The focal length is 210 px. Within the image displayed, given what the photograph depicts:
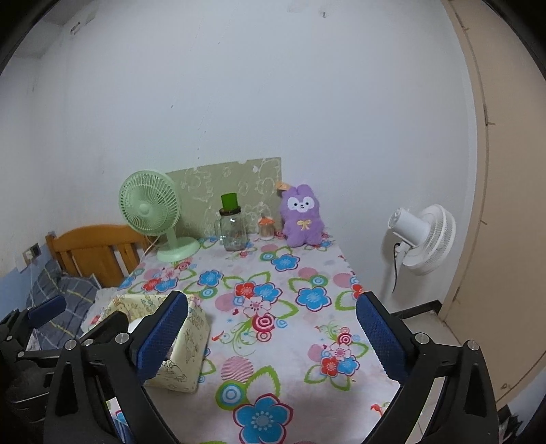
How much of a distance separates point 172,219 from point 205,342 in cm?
40.3

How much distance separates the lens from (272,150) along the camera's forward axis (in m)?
0.718

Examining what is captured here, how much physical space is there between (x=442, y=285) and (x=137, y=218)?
5.424ft

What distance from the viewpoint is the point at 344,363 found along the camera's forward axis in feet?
0.959

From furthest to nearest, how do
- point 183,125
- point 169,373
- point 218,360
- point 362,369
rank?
point 183,125 > point 218,360 > point 362,369 > point 169,373

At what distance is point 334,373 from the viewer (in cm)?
27.9

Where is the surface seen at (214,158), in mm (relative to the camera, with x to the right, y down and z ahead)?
(-210, -280, 723)

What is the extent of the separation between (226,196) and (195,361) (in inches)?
19.50

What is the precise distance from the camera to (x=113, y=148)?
2.187 feet

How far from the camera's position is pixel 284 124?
0.678m

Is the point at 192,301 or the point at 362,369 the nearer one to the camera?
the point at 362,369

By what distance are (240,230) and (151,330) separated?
2.061ft

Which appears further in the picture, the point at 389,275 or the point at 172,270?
the point at 389,275

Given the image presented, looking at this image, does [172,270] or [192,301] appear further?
[172,270]

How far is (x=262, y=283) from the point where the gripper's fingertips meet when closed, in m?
0.413

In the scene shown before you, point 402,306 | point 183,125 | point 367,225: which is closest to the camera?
point 183,125

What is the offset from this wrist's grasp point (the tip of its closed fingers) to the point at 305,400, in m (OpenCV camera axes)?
(0.051, 0.213, 0.112)

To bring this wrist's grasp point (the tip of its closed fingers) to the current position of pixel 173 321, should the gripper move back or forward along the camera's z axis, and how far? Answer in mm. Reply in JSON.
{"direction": "back", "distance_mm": 38}

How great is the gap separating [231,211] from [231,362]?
461mm

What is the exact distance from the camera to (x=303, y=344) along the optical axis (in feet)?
1.139

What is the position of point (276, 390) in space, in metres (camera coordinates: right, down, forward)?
(0.009, 0.245, 0.262)

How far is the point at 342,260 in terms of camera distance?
0.590m

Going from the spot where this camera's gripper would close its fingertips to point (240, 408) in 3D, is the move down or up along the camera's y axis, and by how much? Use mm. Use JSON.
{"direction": "down", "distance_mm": 226}

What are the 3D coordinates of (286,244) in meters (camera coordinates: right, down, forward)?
(0.053, 0.034, 0.720)

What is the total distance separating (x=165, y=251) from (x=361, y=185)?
0.795m

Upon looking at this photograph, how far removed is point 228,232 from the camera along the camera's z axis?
2.252ft

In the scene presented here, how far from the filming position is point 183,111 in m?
0.640
